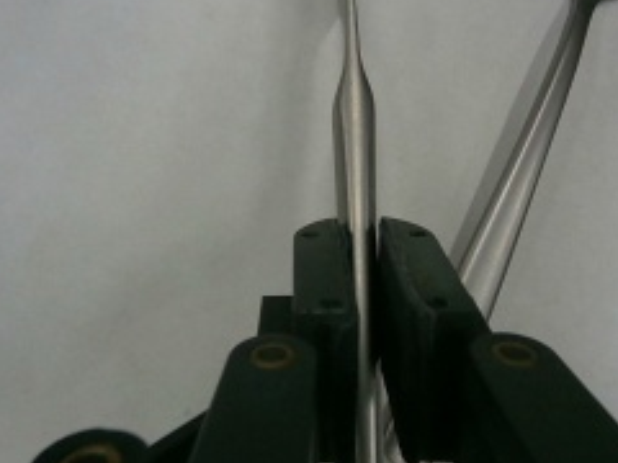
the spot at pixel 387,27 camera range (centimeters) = 14.2
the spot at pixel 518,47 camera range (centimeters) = 14.7
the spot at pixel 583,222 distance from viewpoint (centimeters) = 14.2
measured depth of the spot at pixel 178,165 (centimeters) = 13.0
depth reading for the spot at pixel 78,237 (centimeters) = 12.4
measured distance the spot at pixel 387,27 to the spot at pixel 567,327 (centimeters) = 8.8
